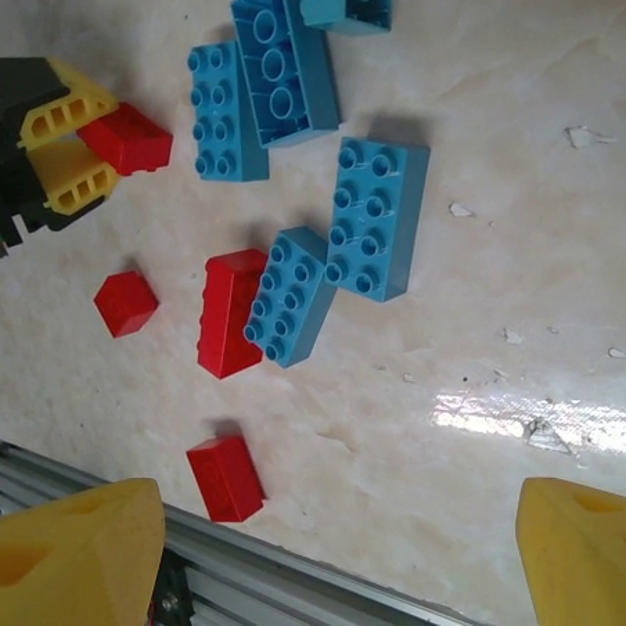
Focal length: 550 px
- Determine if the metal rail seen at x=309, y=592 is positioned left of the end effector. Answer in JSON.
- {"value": true}
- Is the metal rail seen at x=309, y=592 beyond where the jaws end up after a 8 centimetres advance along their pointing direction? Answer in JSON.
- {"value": true}
